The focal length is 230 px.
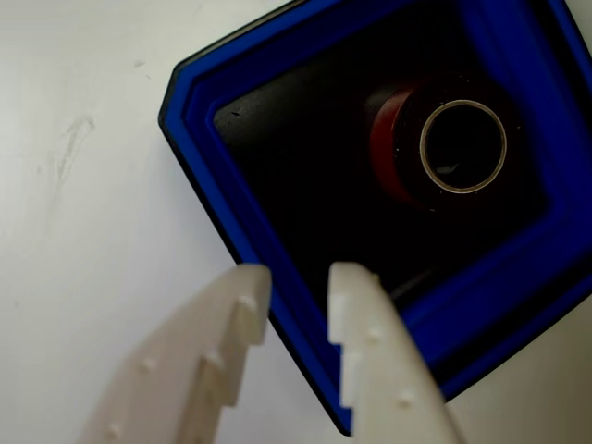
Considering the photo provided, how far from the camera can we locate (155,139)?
0.14m

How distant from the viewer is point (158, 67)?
0.450 ft

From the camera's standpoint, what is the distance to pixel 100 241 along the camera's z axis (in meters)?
0.14

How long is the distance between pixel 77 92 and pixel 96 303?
131mm

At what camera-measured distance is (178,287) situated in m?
0.15

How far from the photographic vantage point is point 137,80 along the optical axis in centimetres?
13.7

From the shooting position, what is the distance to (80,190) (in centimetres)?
13.9

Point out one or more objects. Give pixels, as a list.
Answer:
- roll (435, 148)
- box (232, 222)

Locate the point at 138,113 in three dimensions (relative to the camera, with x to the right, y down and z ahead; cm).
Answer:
(-9.2, -6.6, 13.8)

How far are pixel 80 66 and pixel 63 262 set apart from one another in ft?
0.39

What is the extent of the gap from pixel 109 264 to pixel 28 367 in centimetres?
8.5

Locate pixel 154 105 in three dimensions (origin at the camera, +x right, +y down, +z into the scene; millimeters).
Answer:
(-83, -71, 139)

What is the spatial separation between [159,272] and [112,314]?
0.132 feet

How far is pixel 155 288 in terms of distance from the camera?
0.15 metres

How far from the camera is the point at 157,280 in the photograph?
0.491 ft
